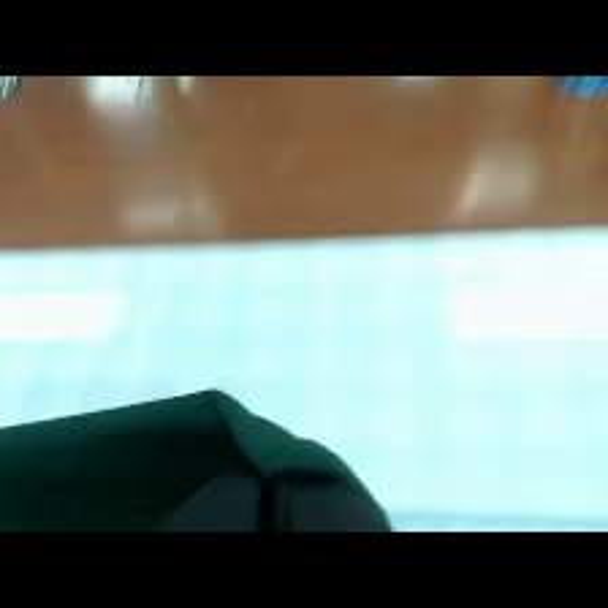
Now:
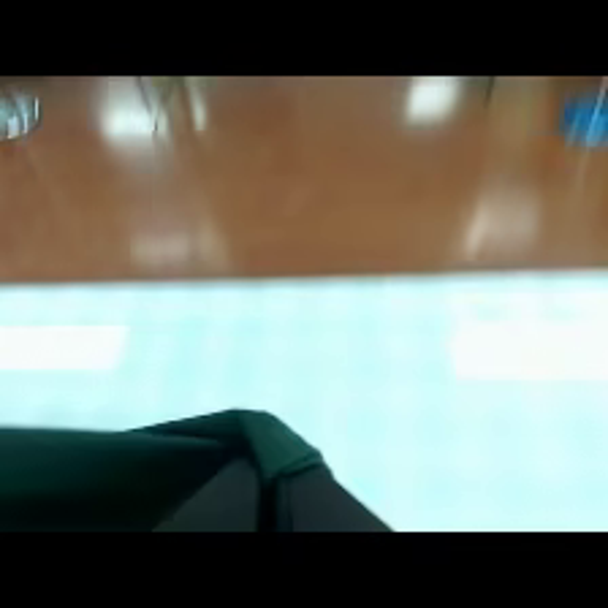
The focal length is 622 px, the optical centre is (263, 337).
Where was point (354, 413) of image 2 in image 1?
[348, 376]
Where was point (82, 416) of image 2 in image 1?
[76, 383]
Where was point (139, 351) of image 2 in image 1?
[132, 317]
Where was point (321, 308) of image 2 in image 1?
[315, 270]
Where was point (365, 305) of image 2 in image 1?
[359, 267]
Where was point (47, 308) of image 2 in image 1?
[38, 274]
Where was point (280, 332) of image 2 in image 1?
[274, 296]
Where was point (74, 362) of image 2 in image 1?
[66, 329]
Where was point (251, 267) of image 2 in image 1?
[243, 230]
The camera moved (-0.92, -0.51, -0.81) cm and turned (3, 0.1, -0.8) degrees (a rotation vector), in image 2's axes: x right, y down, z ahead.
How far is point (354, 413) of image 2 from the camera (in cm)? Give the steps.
Match in image 1: (348, 376)
Lens distortion: small
Without the rotation = (348, 376) rotated by (-3, -0.1, 0.8) degrees = (347, 410)
Disparity in x = 347 - 354 = -7 px, too small to triangulate
Estimated depth ≈ 71.2 cm
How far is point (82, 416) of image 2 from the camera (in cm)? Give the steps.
Match in image 1: (76, 383)
Lens distortion: small
Without the rotation = (76, 383) rotated by (-3, -0.1, 0.8) degrees = (73, 413)
Disparity in x = 73 - 82 = -9 px, too small to triangulate
Estimated depth ≈ 76.4 cm
